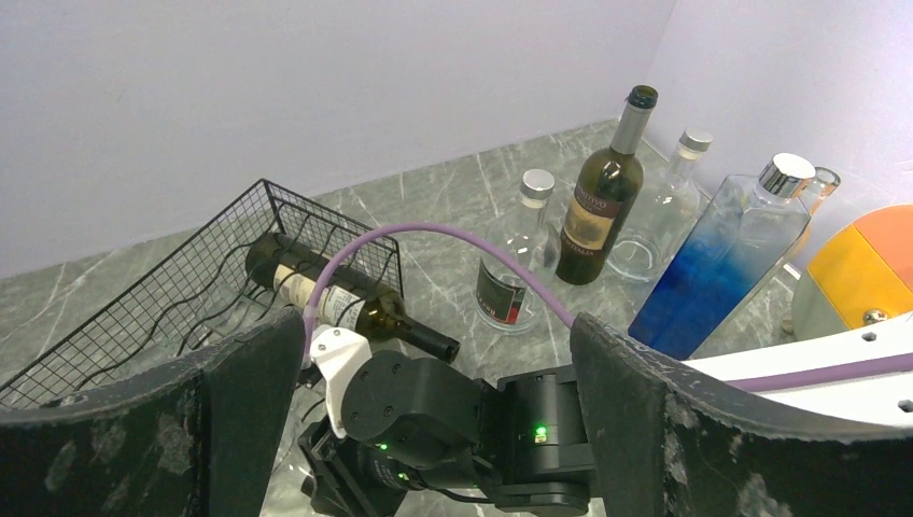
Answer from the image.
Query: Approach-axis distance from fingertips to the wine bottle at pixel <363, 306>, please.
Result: approximately 22.2 centimetres
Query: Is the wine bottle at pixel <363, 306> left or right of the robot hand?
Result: left
